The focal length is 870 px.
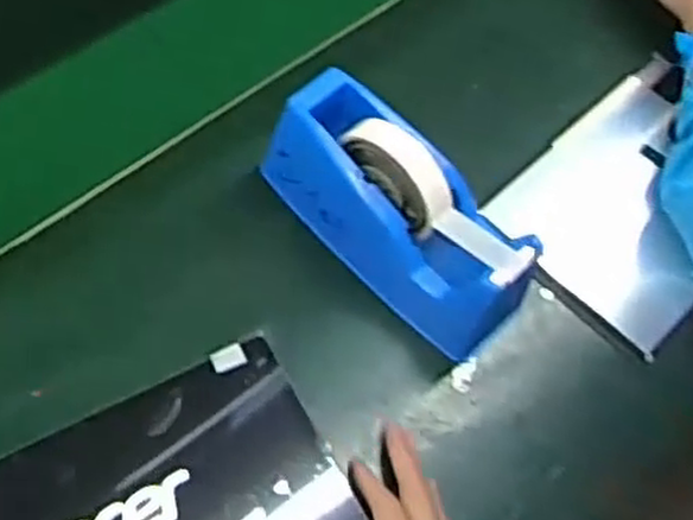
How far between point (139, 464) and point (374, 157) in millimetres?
249

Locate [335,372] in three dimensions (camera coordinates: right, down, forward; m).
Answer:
(-0.011, 0.075, 0.618)

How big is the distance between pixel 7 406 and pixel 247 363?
0.162m

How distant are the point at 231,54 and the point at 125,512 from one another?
1.318 ft

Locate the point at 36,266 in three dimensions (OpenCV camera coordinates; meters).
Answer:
(-0.222, 0.006, 0.601)

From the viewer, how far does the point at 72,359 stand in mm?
585

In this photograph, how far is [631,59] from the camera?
0.741m

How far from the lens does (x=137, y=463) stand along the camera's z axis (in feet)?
1.752

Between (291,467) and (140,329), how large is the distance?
0.139m

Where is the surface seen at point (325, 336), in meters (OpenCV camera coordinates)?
(-0.017, 0.052, 0.636)

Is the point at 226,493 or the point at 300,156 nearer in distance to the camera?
the point at 226,493

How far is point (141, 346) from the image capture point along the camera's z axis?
1.952 ft

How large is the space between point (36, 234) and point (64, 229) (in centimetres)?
2.2

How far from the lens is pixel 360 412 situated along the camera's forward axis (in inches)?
23.63

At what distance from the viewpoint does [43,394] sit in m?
0.575

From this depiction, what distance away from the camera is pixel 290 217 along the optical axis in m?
0.669

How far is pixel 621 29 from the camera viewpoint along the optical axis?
29.33 inches

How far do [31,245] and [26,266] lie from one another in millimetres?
16

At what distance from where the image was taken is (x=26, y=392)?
1.880ft
